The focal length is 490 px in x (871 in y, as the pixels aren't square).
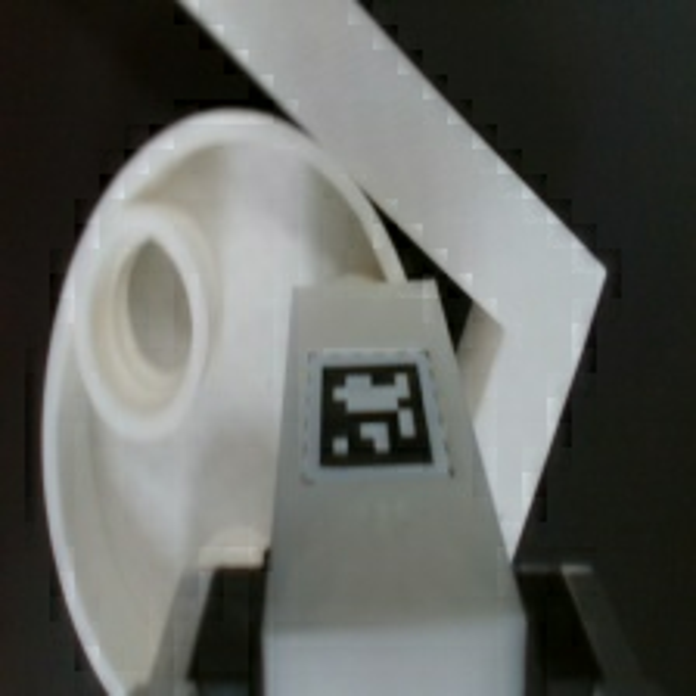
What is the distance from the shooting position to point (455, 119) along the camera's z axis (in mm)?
123

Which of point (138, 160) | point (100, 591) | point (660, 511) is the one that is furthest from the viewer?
point (660, 511)

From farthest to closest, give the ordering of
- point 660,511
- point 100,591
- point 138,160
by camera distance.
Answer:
1. point 660,511
2. point 100,591
3. point 138,160

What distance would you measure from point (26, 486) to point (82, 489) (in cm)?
2.9

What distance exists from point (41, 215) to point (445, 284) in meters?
0.123

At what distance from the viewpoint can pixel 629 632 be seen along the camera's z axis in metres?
0.170

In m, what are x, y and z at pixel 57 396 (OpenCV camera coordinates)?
(-0.077, 0.008, 0.129)

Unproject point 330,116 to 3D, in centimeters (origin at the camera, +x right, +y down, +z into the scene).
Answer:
(-0.5, -3.2, 12.2)

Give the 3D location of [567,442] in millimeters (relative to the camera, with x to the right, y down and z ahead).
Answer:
(70, 19, 162)

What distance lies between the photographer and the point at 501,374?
13.0 centimetres

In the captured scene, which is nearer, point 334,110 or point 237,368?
point 334,110

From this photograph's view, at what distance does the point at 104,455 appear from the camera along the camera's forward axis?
147 mm

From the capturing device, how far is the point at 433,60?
0.484 feet

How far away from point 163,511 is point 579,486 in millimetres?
134

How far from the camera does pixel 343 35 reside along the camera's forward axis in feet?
0.392

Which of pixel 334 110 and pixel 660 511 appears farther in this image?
pixel 660 511

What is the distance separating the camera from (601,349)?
15.9cm

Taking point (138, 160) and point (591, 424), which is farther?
point (591, 424)

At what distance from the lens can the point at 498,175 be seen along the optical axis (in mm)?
125

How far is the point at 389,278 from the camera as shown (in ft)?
0.420

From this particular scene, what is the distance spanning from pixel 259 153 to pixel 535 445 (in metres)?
0.089

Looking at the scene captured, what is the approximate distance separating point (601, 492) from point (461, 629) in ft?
0.404

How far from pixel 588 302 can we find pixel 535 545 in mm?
57
